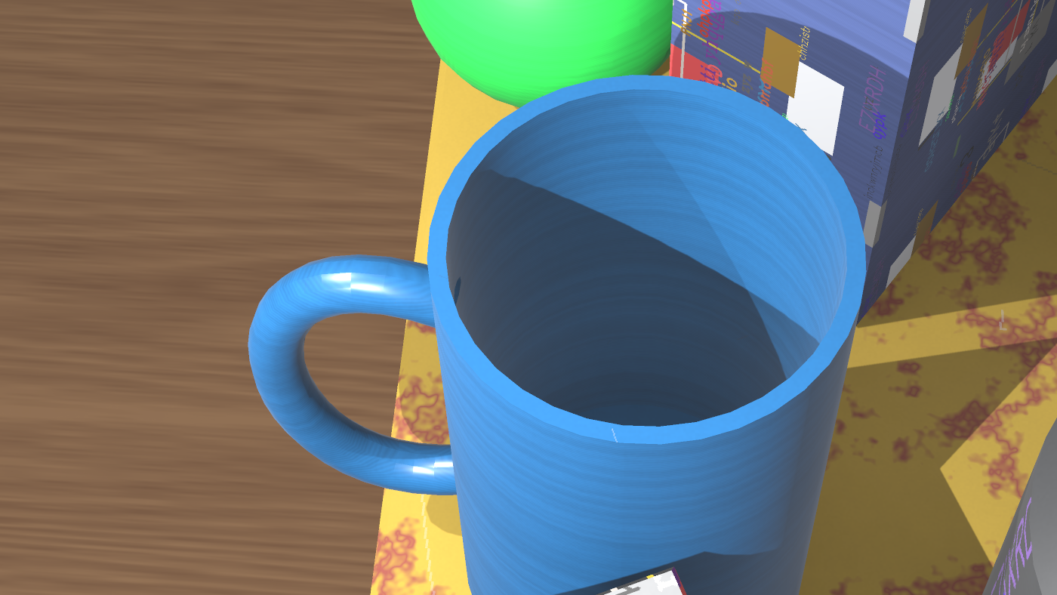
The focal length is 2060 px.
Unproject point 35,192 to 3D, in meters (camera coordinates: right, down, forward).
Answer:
(-0.314, -0.067, 1.312)

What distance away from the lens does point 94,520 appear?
119.0 centimetres

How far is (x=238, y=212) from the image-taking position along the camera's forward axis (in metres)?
1.300

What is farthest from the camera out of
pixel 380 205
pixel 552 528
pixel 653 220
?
pixel 380 205

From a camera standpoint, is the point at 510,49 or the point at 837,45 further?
the point at 510,49

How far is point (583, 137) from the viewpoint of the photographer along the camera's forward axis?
35.2 cm

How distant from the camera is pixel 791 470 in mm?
336

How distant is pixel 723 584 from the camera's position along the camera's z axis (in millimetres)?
360

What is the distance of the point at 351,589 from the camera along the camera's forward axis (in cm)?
116.3

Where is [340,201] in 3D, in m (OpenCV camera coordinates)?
(-0.119, -0.060, 1.302)

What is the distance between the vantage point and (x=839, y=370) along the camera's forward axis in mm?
325

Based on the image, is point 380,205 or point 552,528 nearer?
point 552,528

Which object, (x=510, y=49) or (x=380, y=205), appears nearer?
(x=510, y=49)

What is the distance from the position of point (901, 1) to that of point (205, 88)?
1034 millimetres

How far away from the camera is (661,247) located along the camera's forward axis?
383 millimetres

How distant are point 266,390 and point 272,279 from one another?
2.969 ft

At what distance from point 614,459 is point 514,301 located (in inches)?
2.94

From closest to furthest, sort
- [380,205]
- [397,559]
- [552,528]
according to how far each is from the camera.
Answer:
1. [552,528]
2. [397,559]
3. [380,205]

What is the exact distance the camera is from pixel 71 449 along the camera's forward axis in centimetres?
121.5

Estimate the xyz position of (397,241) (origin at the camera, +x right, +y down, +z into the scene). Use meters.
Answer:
(-0.082, -0.035, 1.285)

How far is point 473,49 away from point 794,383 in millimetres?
157

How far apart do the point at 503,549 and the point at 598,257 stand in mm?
59

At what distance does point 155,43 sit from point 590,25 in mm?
980
